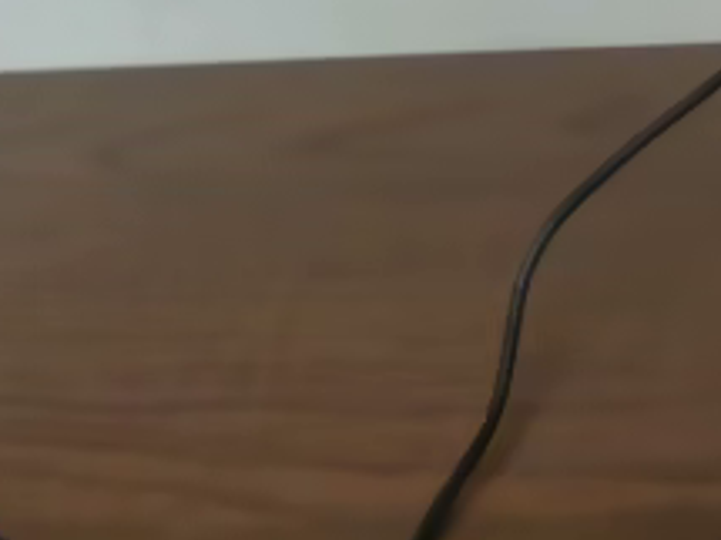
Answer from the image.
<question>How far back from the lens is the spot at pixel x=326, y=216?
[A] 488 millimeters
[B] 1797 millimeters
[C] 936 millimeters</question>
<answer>A</answer>
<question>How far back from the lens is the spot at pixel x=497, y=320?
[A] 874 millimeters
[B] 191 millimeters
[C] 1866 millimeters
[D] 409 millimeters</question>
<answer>D</answer>
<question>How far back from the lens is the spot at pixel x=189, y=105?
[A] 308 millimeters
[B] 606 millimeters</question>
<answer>B</answer>
